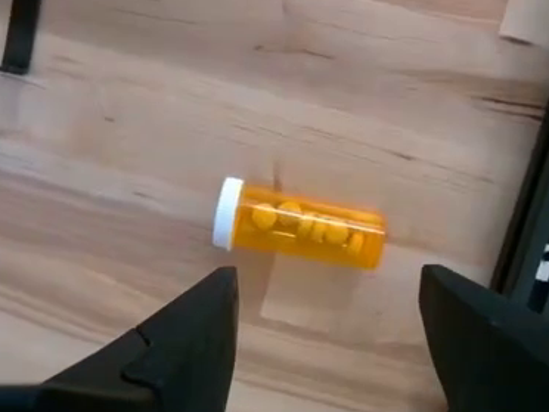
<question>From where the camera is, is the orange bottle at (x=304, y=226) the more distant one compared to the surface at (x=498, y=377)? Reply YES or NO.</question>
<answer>YES</answer>
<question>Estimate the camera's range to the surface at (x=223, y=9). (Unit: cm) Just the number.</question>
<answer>19.1</answer>
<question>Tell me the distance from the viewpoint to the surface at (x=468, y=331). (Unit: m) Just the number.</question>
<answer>0.082</answer>
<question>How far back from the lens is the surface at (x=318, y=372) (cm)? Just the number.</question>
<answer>20.8</answer>
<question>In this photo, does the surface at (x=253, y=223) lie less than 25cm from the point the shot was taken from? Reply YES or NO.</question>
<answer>YES</answer>
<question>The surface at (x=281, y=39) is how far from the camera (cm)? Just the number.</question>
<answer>19.0</answer>
